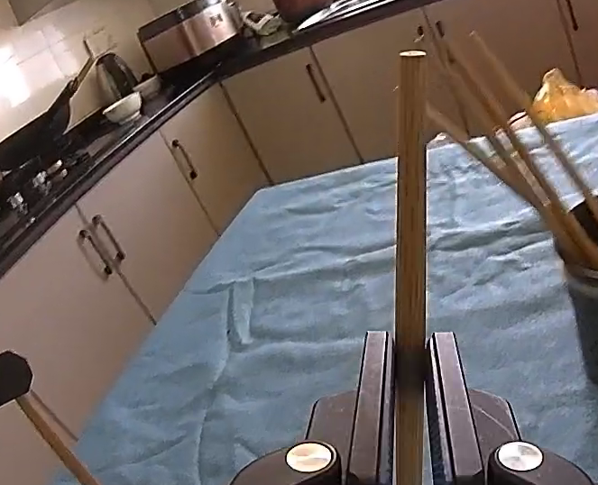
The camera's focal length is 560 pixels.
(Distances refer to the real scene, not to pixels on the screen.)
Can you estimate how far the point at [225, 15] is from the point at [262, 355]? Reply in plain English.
Looks like 1.54 metres.

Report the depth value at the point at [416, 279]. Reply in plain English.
Close to 0.11 metres.

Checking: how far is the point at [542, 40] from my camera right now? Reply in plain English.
I'd say 1.34 metres.

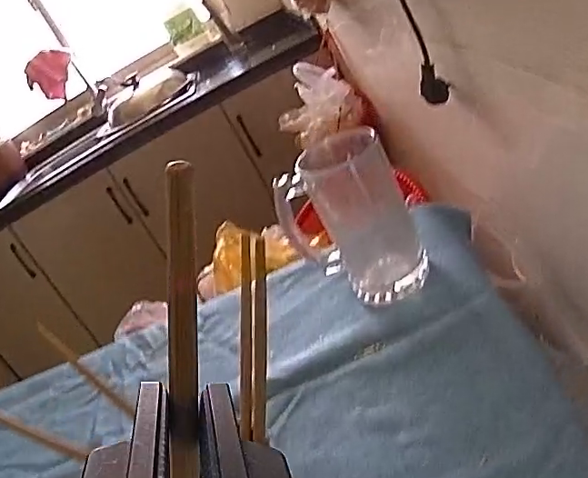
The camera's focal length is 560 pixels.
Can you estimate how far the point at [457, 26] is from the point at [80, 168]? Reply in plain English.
Looks like 1.23 metres.

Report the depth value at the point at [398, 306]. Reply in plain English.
Close to 0.52 metres.

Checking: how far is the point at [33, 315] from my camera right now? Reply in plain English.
I'd say 1.67 metres.

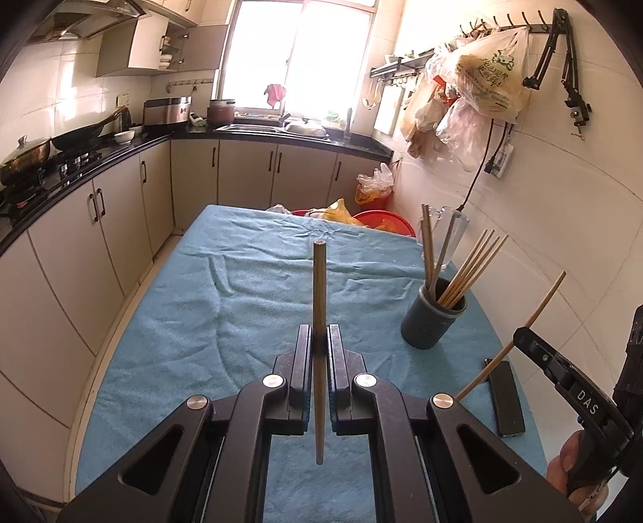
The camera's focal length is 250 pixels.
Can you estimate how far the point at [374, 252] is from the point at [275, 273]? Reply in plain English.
Looks like 0.26 metres.

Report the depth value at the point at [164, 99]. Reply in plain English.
Close to 1.03 metres.

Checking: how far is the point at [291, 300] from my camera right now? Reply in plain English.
I'd say 0.41 metres.

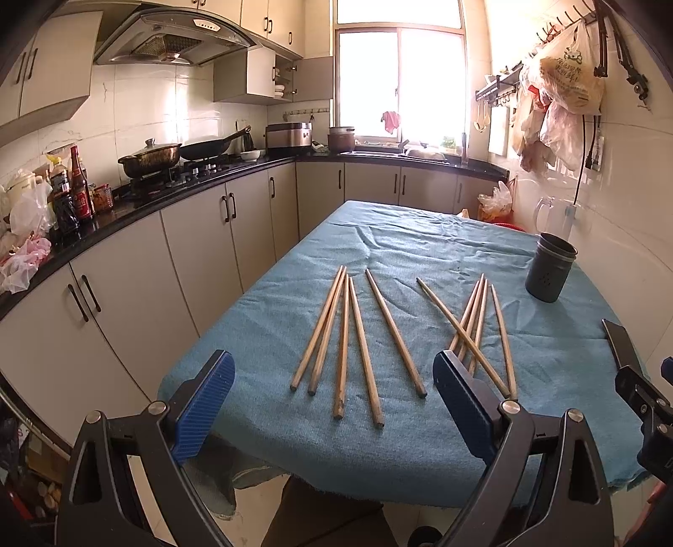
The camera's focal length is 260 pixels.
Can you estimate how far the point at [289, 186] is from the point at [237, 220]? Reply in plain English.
Looks like 0.61 metres.

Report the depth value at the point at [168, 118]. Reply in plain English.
Close to 1.07 metres.

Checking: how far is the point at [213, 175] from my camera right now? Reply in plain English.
I'd say 1.04 metres.

